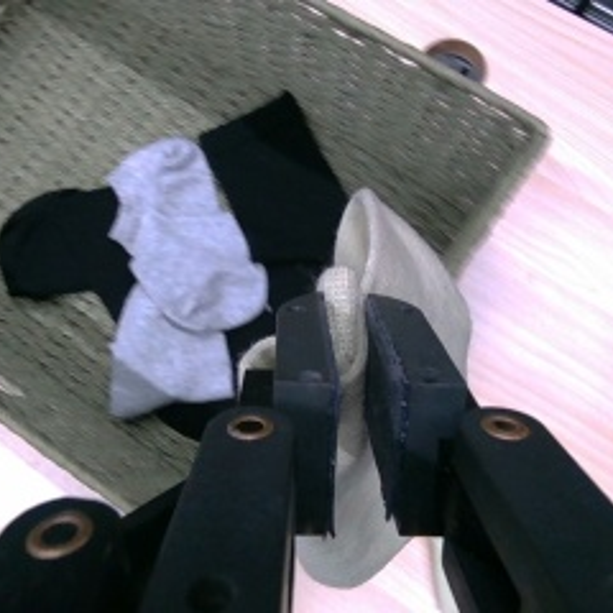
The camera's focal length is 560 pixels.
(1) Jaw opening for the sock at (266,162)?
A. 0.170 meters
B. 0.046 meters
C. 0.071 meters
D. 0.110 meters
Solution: C
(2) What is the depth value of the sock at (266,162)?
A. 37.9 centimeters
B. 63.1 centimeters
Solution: A
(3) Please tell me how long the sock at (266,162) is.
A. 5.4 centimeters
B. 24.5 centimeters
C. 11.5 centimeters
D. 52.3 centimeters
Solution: C
